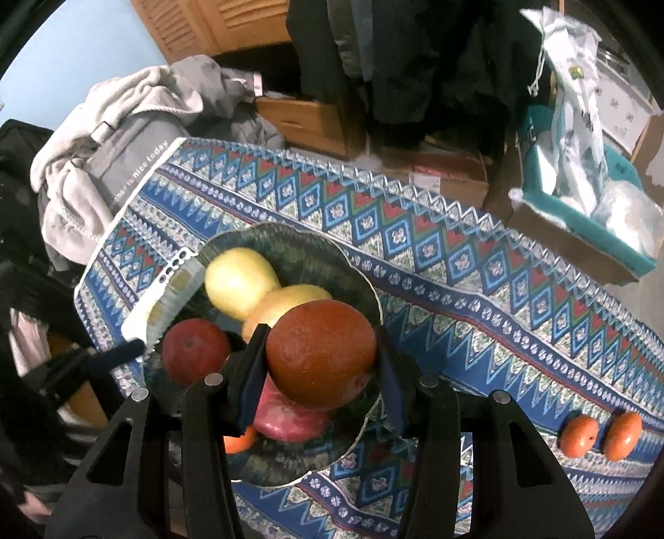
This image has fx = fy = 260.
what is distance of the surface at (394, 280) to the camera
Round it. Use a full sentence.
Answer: The surface at (394, 280) has a depth from the camera of 24 centimeters.
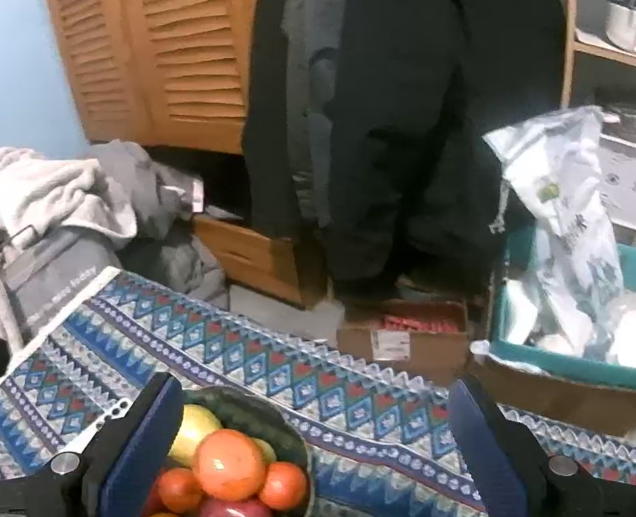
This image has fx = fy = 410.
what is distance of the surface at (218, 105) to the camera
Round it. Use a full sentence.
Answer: The surface at (218, 105) has a depth from the camera of 80 centimeters.
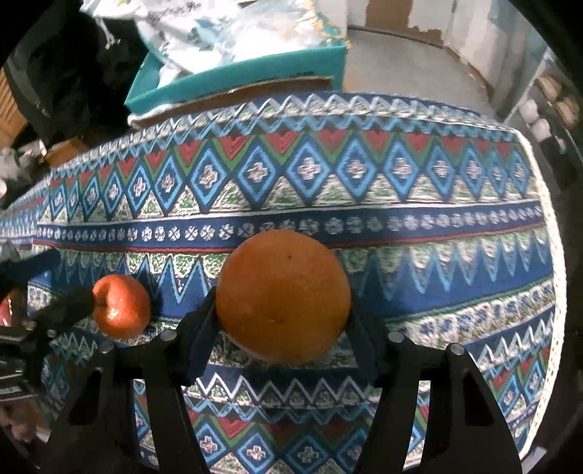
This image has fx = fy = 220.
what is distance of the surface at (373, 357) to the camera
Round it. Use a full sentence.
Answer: The surface at (373, 357) has a depth from the camera of 7 centimeters.
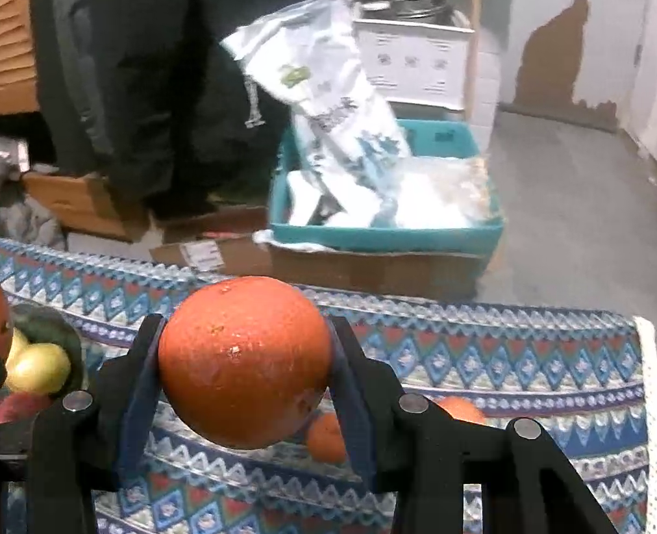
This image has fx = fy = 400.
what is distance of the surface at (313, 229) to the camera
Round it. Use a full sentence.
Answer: The surface at (313, 229) has a depth from the camera of 56 centimeters.
